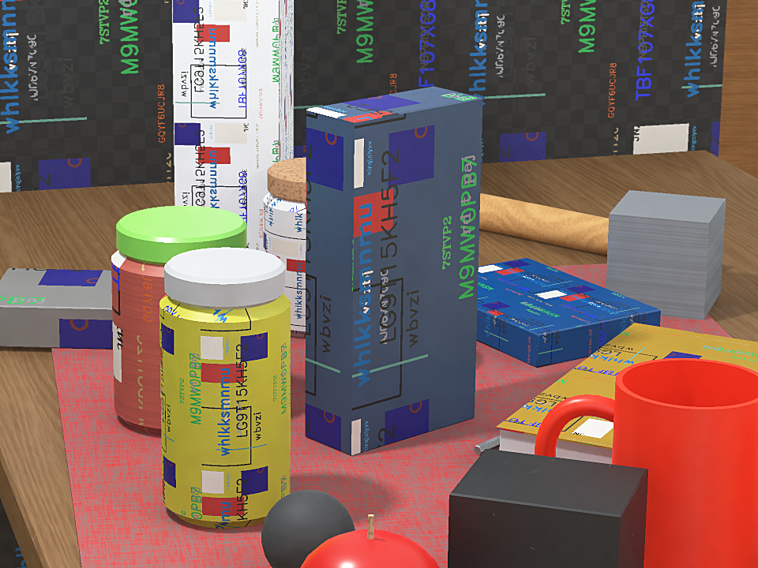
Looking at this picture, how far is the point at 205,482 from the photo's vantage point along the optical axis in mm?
1114

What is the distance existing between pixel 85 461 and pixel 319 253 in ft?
0.53

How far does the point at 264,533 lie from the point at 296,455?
168mm

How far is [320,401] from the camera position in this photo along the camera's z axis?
1232 millimetres

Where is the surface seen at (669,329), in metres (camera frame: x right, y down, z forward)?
(0.166, 0.026, 1.337)

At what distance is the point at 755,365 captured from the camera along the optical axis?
4.189 feet

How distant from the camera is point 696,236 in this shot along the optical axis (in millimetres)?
1442

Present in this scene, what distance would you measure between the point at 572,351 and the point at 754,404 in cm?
33.9

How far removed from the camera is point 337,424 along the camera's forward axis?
1224 mm

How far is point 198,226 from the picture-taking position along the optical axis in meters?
1.24

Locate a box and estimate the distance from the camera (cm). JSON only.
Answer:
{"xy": [392, 267], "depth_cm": 121.0}

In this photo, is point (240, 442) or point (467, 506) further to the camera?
point (240, 442)

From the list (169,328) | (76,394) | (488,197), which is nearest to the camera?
(169,328)

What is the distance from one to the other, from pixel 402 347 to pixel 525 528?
0.25 metres

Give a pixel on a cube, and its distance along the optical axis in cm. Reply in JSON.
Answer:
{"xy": [667, 252], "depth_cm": 145.0}

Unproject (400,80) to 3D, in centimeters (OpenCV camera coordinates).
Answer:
(1.7, -15.7, 181.2)

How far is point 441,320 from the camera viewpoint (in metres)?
1.24

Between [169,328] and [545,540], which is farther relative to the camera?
[169,328]

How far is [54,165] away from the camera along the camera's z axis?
5.746ft
